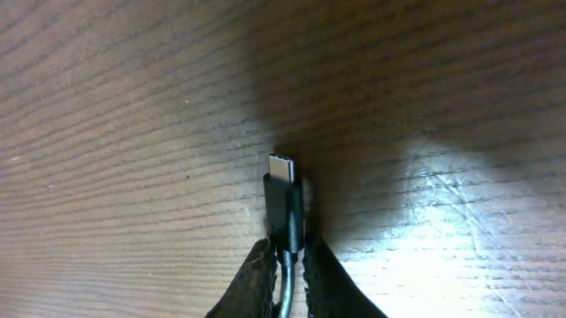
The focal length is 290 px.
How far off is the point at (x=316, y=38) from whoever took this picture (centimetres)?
6.5cm.
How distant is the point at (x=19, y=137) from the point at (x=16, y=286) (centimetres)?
14.9cm.
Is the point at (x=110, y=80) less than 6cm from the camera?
Nope.
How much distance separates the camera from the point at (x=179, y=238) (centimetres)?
11.7cm.
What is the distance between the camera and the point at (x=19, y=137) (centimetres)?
11.4cm.
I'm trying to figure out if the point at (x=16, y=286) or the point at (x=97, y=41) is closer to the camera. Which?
The point at (x=97, y=41).
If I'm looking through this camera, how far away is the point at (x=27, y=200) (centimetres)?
13.6cm.
